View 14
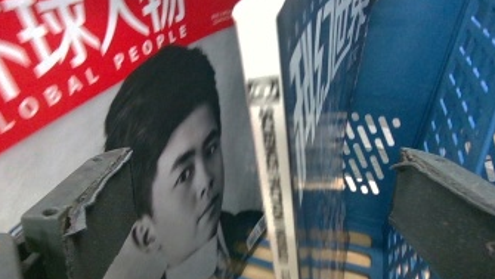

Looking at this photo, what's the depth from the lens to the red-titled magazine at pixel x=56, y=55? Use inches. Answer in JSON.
{"answer_in": 4.6}

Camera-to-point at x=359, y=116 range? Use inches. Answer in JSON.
{"answer_in": 10.8}

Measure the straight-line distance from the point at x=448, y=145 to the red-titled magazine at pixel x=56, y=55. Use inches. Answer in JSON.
{"answer_in": 8.3}

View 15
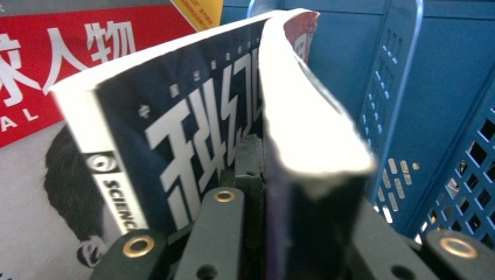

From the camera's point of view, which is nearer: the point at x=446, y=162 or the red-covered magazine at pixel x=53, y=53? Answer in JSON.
{"answer": "red-covered magazine at pixel x=53, y=53"}

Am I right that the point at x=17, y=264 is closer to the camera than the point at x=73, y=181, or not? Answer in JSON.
{"answer": true}

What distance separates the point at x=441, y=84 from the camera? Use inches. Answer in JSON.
{"answer_in": 7.9}

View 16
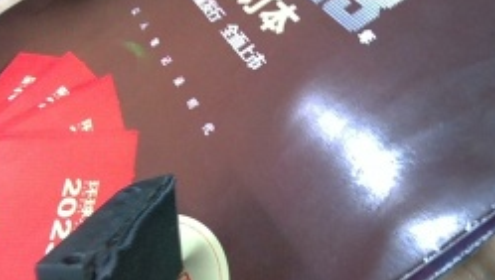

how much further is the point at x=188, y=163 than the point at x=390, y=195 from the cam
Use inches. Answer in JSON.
{"answer_in": 1.0}

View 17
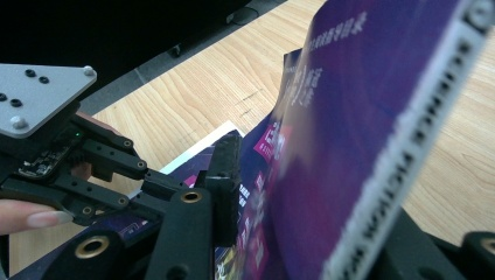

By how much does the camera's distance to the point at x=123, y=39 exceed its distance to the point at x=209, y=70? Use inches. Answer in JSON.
{"answer_in": 32.2}

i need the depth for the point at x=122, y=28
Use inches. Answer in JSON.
{"answer_in": 45.9}

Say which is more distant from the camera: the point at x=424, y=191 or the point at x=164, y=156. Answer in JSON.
{"answer": "point at x=164, y=156"}

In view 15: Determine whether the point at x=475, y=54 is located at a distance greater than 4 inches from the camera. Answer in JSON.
{"answer": true}

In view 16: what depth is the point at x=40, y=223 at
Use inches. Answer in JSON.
{"answer_in": 4.5}

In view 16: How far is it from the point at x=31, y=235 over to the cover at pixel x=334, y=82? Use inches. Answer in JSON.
{"answer_in": 3.4}

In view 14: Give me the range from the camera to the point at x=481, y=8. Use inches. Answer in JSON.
{"answer_in": 7.3}

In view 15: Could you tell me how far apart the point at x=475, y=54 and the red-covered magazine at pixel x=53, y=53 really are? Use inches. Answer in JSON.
{"answer_in": 10.6}

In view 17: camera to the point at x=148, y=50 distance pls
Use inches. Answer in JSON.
{"answer_in": 51.8}

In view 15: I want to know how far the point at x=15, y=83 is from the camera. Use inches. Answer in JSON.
{"answer_in": 4.3}

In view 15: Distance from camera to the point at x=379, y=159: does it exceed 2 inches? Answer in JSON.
{"answer": true}

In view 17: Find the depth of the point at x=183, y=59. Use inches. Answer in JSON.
{"answer_in": 60.6}

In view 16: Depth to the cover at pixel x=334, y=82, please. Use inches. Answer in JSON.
{"answer_in": 4.6}

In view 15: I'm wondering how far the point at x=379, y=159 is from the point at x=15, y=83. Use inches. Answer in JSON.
{"answer_in": 6.8}

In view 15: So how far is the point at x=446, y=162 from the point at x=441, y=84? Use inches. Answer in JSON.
{"answer_in": 2.8}

